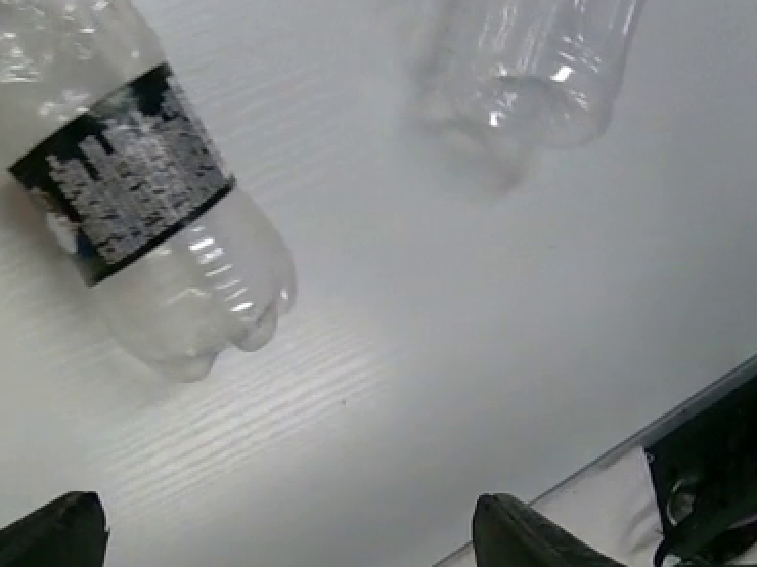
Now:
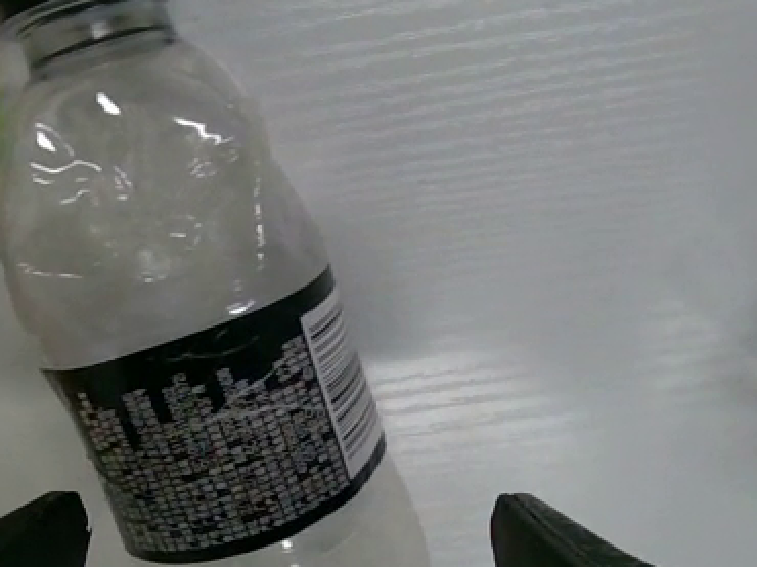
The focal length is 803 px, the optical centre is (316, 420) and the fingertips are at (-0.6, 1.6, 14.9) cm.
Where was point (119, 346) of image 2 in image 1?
[65, 115]
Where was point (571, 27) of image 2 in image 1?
out of view
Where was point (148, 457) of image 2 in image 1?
[105, 183]
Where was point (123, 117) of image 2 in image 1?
out of view
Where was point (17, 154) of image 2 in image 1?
out of view
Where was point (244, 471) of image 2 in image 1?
[166, 174]
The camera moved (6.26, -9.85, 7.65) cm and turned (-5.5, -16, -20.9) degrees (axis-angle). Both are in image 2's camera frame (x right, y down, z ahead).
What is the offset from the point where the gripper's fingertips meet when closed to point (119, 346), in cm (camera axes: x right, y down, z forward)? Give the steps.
In image 1: (65, 115)
Lens distortion: small
With the camera's turn undone = (65, 115) rotated by (5.5, 16, 20.9) degrees = (426, 3)
Disparity in y = 3 - 346 = -343 px
Pixels from centre = 3 - 420 = -417 px
Depth = (focal length * move down - pixels from centre * move ahead) / disparity = (803 * (-9.85) - (-417) * 7.65) / (-343) = (-7909.55 - (-3190.05)) / (-343) = -4719.5 / (-343) = 13.8 cm
Right of the camera = (x - centre x) * depth / focal length = (119 - 316) * 13.8 / 803 = -3.4 cm
Down from the camera = (y - centre y) * depth / focal length = (346 - 420) * 13.8 / 803 = -1.3 cm
Offset = (right, down, depth) - fingertips = (-3.4, -1.3, 13.8) - (-0.6, 1.6, 14.9) = (-2.8, -2.9, -1.1) cm
Between the fingers? no
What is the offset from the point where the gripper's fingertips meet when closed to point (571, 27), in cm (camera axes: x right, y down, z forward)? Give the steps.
In image 1: out of view, so can't triangulate
Estimated depth ~ 16.4 cm
Right of the camera = (x - centre x) * depth / focal length = (571 - 316) * 16.4 / 803 = 5.2 cm
Down from the camera = (y - centre y) * depth / focal length = (27 - 420) * 16.4 / 803 = -8.0 cm
Offset = (right, down, depth) - fingertips = (5.2, -8.0, 16.4) - (-0.6, 1.6, 14.9) = (5.8, -9.6, 1.5) cm
Between the fingers? no
